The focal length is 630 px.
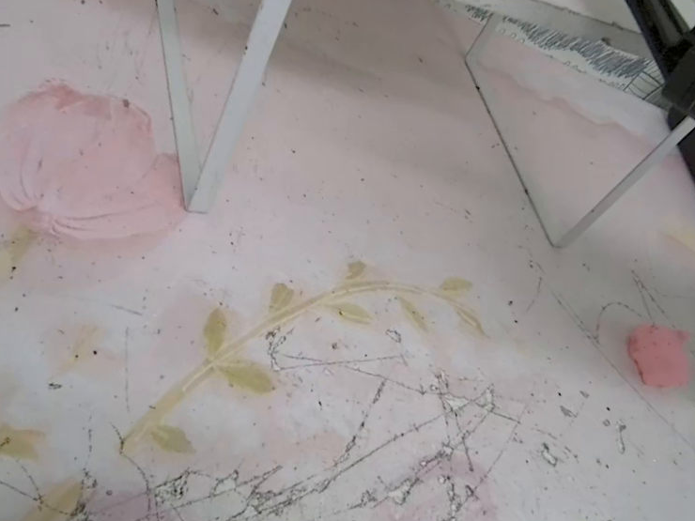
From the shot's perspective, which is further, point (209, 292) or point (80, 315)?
point (209, 292)

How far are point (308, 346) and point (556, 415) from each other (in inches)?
6.50

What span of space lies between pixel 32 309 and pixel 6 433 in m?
0.057

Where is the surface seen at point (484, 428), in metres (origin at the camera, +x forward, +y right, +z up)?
(0.361, 0.077, -0.091)

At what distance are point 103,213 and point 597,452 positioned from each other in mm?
317

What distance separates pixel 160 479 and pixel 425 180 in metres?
0.283

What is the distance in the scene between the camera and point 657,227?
583 millimetres

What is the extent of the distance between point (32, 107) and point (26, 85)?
0.016 metres

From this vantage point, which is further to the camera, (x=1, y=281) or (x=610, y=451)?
(x=610, y=451)

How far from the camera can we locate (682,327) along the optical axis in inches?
19.99

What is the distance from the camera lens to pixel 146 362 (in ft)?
0.963

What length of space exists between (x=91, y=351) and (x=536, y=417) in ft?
0.843

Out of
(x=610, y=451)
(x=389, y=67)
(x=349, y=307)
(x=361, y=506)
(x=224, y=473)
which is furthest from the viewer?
(x=389, y=67)

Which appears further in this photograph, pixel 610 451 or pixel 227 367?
pixel 610 451

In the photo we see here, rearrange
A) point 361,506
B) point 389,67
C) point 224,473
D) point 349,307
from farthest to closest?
point 389,67 > point 349,307 > point 361,506 > point 224,473

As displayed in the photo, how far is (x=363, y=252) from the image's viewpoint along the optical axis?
39.9cm

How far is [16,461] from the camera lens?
24.5 cm

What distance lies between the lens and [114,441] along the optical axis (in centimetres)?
26.6

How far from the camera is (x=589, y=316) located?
46.3 cm

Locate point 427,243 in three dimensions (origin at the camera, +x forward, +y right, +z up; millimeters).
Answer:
(430, 53, 9)

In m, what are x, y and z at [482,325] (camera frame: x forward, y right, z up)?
(0.409, 0.085, -0.040)

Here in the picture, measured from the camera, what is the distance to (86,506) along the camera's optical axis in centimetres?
24.7

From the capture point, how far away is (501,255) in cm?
45.8
